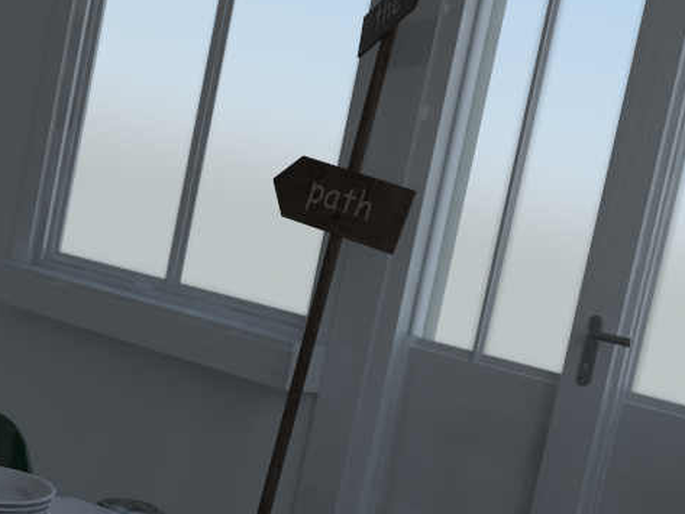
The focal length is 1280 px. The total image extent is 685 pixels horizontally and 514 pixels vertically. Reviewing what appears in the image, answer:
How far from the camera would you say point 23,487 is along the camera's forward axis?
1.79 m

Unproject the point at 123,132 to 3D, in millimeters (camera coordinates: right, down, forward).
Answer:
(-736, -415, 4384)

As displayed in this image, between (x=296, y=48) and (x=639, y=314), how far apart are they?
1415 mm

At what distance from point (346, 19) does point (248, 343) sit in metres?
1.00

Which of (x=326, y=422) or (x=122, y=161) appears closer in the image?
(x=326, y=422)

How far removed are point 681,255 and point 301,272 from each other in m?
1.19

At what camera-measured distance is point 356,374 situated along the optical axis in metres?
3.58

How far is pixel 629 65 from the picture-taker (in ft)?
10.7

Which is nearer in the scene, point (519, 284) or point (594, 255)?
point (594, 255)

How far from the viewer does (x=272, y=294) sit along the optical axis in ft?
12.8

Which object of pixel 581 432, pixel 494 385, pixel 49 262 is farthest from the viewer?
pixel 49 262

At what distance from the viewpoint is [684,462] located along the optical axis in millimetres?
3034

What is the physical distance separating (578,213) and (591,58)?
15.6 inches

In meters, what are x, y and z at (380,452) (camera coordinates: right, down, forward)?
(0.11, 0.55, 3.57)

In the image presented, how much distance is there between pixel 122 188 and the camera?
4.36 meters

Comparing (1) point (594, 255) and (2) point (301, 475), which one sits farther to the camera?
(2) point (301, 475)

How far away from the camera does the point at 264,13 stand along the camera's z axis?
4.05 m

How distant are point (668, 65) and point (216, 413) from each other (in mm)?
1686

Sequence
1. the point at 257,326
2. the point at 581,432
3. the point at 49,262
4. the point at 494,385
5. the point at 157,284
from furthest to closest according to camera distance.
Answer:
the point at 49,262
the point at 157,284
the point at 257,326
the point at 494,385
the point at 581,432

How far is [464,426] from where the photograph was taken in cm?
342

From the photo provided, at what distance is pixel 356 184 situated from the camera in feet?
11.3

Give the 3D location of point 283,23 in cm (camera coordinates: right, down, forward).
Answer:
(-18, -71, 400)

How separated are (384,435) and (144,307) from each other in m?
0.88
